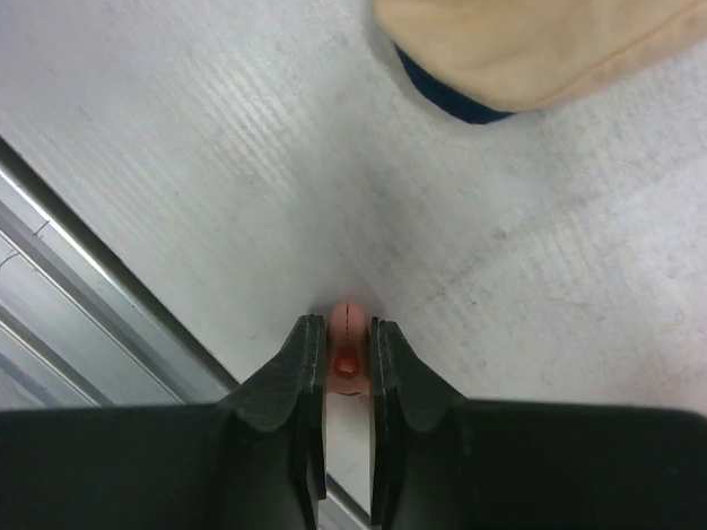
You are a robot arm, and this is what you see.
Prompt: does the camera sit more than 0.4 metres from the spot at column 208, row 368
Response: no

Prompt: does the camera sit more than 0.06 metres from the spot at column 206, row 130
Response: yes

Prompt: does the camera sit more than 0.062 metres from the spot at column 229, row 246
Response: yes

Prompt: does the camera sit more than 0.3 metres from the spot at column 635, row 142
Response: no

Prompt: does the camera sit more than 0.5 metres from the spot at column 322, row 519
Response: no

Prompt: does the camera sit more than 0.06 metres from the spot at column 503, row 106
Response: yes

